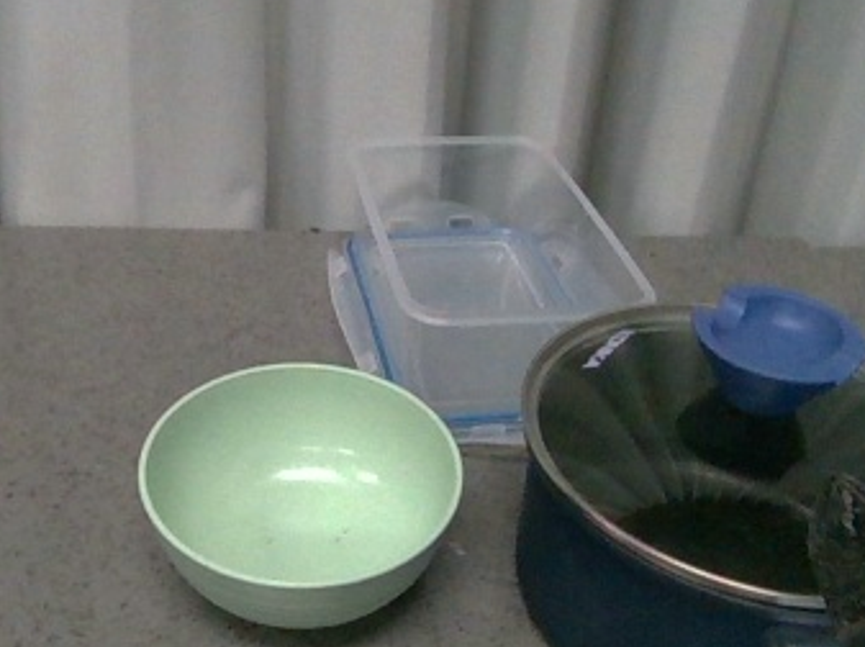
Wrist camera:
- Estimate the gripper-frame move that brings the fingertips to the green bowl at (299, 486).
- 0.3 cm to the left / 25.6 cm down / 28.6 cm forward
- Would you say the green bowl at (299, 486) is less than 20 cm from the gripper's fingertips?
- no
